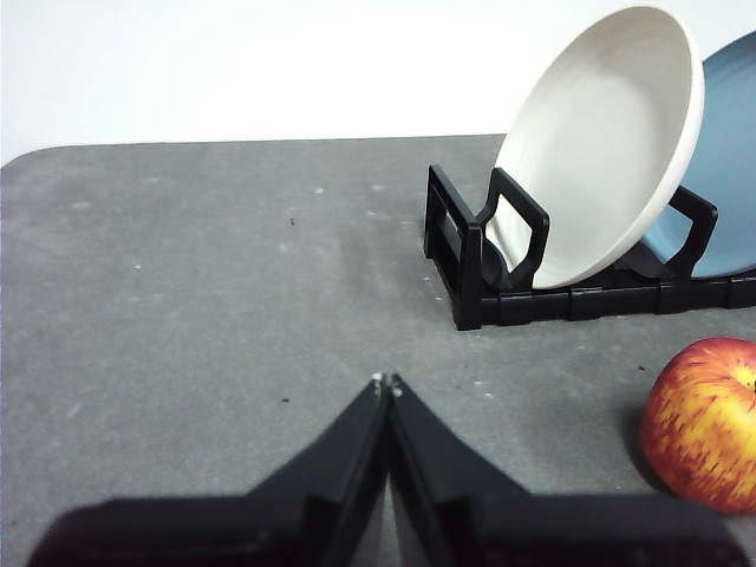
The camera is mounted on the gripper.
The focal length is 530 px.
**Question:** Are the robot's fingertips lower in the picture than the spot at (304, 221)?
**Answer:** yes

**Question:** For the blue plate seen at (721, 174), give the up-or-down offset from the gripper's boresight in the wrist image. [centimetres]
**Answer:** up 0.4

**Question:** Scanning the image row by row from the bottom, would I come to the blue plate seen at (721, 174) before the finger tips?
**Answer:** no

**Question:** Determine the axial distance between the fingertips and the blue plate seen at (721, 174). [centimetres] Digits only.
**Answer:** 31.6

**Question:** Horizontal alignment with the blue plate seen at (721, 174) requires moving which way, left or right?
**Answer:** right

